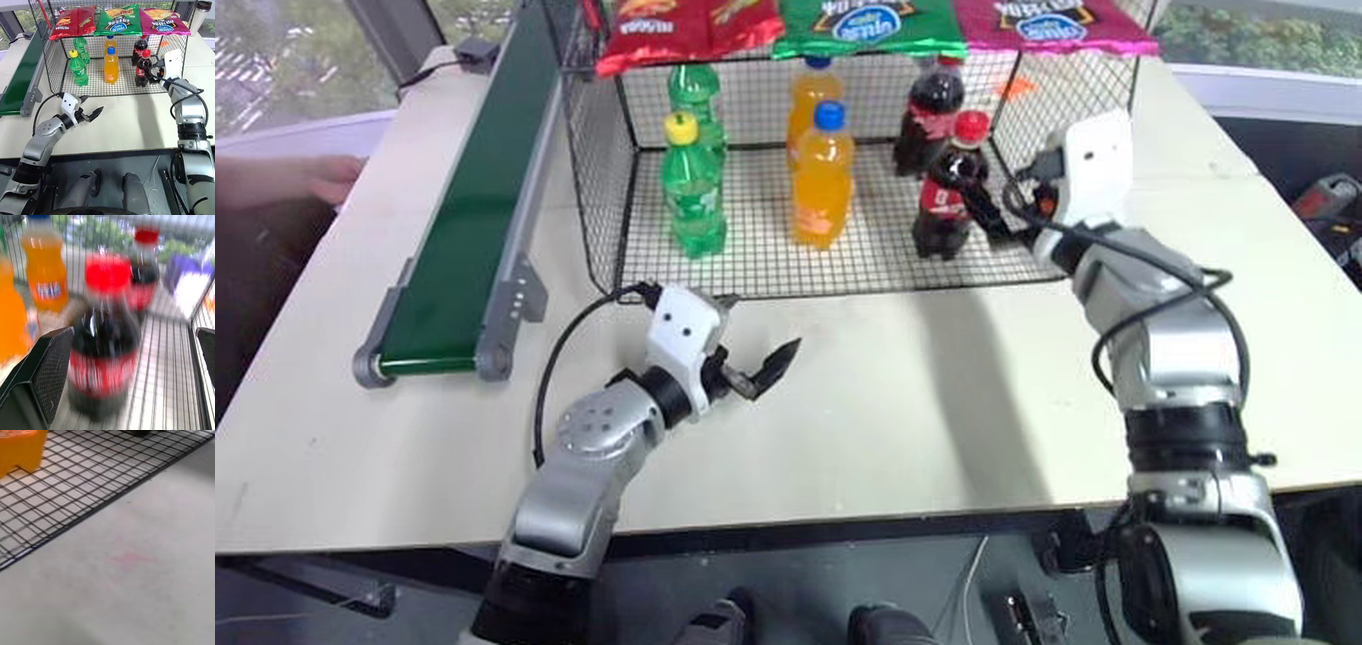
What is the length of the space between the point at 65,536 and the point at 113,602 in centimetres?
5.3

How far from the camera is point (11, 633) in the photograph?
14.3 centimetres

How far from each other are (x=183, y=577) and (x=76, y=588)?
2.23 inches

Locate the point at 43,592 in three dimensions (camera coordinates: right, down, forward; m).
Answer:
(-0.032, 0.027, 0.160)

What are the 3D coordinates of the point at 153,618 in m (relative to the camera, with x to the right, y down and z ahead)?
(0.021, 0.037, 0.155)

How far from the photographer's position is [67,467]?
0.253m

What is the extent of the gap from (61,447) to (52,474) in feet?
0.146

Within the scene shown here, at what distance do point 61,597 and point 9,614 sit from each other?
26 mm

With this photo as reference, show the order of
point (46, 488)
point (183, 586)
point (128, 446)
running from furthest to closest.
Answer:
point (128, 446), point (46, 488), point (183, 586)

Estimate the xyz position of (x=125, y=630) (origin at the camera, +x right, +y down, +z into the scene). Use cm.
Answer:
(0.7, 4.2, 14.9)

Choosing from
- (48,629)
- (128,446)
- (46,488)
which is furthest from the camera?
(128,446)

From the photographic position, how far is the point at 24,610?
15.2cm

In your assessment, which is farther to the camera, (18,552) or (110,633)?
(18,552)

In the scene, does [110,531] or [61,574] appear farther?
[110,531]

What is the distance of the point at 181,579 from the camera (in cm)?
17.4

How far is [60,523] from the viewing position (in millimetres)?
201

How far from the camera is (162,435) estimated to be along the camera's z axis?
306 millimetres

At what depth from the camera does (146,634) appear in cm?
14.8

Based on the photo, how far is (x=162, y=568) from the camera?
7.04 inches

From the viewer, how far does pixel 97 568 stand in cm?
17.5

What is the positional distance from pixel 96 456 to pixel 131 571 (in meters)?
0.127

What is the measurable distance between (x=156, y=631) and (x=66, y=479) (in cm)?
13.4
